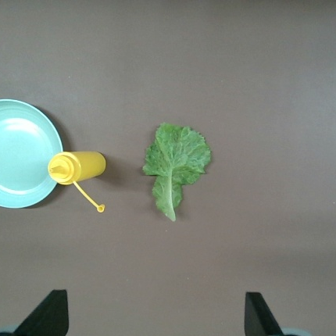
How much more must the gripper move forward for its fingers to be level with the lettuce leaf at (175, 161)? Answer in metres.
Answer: 0.391 metres
